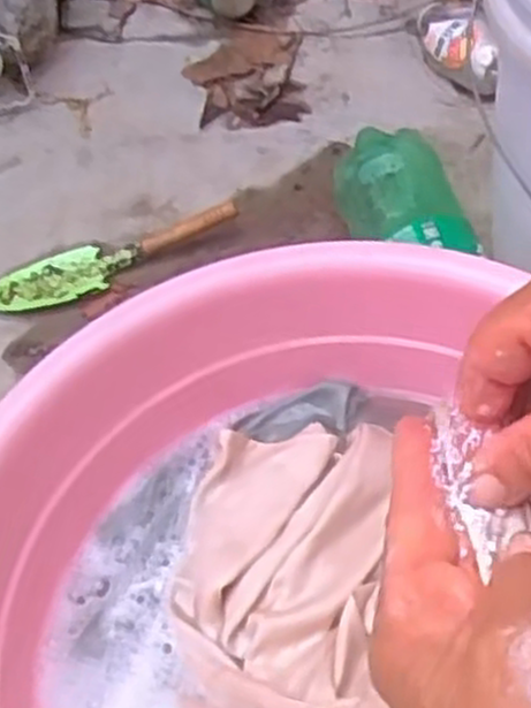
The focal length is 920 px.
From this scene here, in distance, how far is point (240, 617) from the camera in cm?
61.1

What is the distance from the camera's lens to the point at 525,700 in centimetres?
22.8

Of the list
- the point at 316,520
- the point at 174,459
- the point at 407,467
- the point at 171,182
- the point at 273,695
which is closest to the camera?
the point at 407,467

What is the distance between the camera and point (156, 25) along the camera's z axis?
1134mm

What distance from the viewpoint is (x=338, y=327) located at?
0.67m

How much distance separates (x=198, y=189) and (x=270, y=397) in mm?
344

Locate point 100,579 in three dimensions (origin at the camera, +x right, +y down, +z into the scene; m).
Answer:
(-0.114, 0.156, 0.649)

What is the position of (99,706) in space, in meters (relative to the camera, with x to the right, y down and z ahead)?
(-0.104, 0.222, 0.593)

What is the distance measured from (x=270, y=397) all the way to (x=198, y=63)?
0.54m

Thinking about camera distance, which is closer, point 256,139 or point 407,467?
point 407,467

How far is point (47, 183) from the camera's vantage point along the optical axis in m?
0.99

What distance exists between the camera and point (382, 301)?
0.65 meters

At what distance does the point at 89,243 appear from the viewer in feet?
3.10

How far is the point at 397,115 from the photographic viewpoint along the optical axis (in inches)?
39.47

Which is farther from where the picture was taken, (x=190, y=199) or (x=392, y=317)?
(x=190, y=199)

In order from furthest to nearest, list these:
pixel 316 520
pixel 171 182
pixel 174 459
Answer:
pixel 171 182 → pixel 174 459 → pixel 316 520

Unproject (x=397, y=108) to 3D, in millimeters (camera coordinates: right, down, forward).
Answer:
(146, -271, 1005)

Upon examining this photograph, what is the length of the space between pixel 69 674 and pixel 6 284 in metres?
0.43

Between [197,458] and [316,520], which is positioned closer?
[316,520]

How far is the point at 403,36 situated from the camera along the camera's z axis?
1068mm

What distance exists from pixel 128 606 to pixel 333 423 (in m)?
0.20

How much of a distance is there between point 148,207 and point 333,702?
57.4 centimetres

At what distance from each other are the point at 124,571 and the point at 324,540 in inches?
5.58
